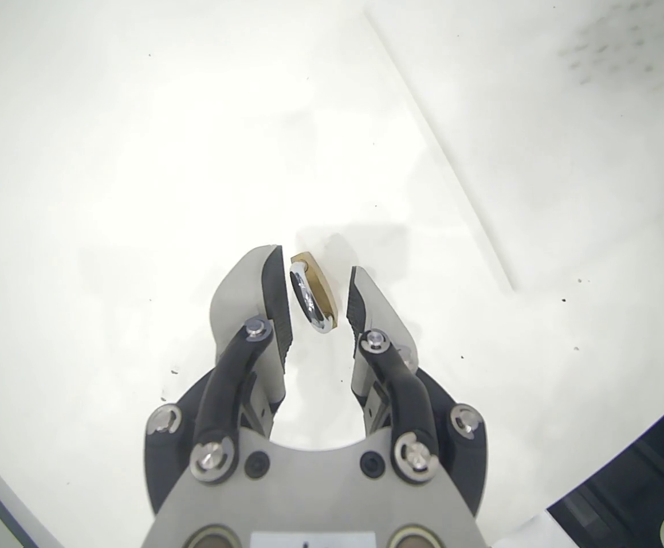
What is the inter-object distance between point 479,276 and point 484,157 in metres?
0.074

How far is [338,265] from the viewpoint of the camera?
0.181 m

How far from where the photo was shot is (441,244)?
6.93 inches

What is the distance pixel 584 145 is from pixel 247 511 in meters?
0.241

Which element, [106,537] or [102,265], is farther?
[106,537]

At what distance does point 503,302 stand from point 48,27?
38.7 cm

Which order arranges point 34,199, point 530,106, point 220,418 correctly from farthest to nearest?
point 34,199 → point 530,106 → point 220,418

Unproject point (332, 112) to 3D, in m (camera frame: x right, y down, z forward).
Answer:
(0.000, -0.102, 0.171)

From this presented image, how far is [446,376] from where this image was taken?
0.186m

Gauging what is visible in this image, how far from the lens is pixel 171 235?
0.607 feet

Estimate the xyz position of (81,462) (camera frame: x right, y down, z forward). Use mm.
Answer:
(-214, 161, 208)

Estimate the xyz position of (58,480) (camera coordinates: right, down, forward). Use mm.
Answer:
(-246, 186, 212)

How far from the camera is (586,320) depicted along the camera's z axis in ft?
0.582

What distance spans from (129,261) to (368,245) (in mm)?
170

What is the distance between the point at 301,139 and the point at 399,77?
7.1 cm

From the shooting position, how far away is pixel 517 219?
17.1 cm

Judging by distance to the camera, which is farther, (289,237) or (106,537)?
(106,537)

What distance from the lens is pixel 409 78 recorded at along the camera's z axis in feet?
0.546

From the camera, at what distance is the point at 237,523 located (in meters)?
0.051

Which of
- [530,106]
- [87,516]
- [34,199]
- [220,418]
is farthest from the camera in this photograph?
[87,516]

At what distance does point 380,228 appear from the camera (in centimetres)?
17.7

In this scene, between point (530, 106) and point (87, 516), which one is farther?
point (87, 516)

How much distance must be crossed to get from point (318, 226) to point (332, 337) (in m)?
0.075
